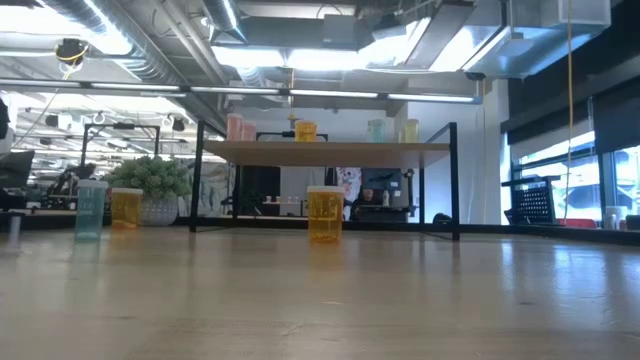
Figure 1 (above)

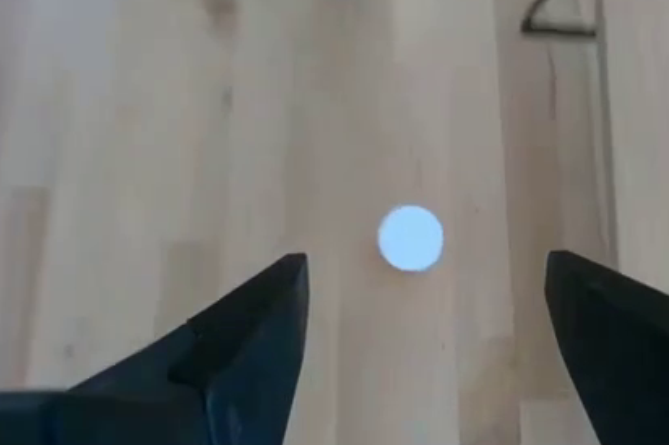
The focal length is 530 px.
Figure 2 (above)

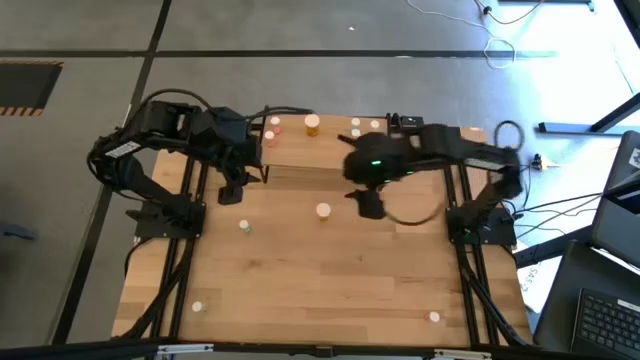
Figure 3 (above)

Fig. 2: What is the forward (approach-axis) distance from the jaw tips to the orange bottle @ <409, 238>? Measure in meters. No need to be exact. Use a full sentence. The gripper's remaining advance to be level with the orange bottle @ <409, 238> is 0.24 m.
